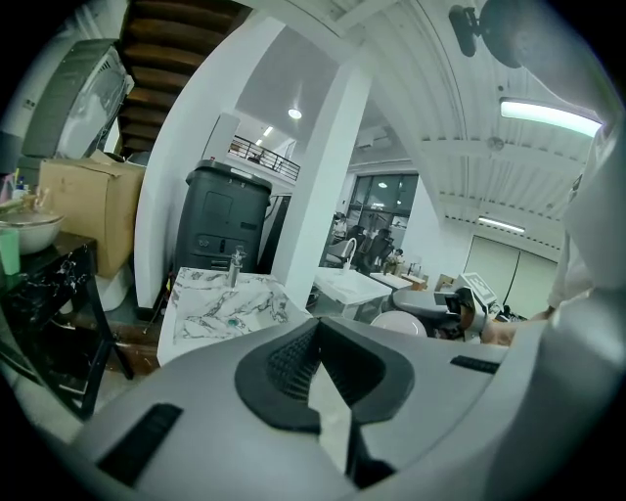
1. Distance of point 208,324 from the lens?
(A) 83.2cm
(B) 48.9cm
(B) 48.9cm
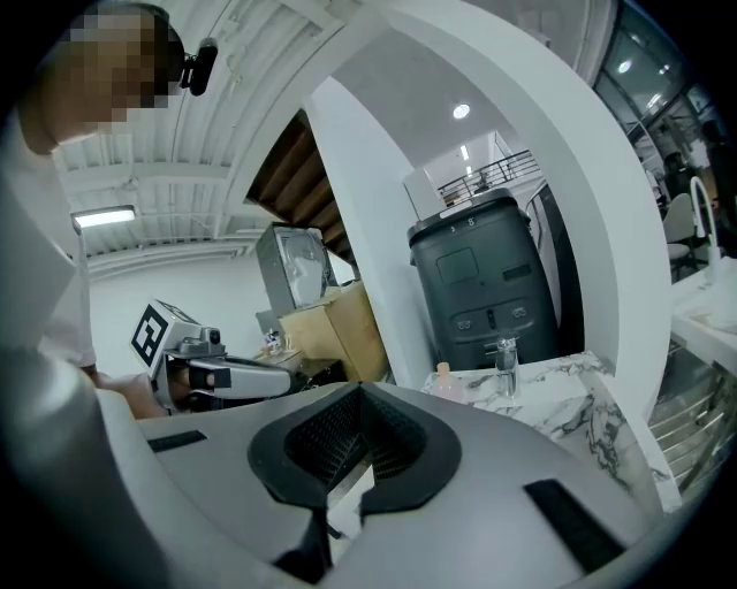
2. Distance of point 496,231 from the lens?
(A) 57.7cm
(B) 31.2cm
(A) 57.7cm
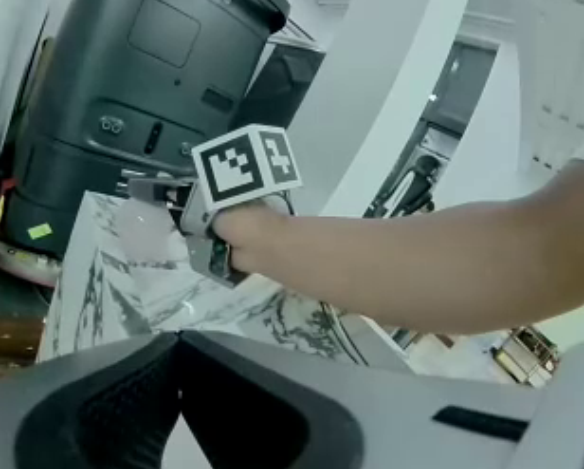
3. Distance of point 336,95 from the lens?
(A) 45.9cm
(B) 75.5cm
(B) 75.5cm
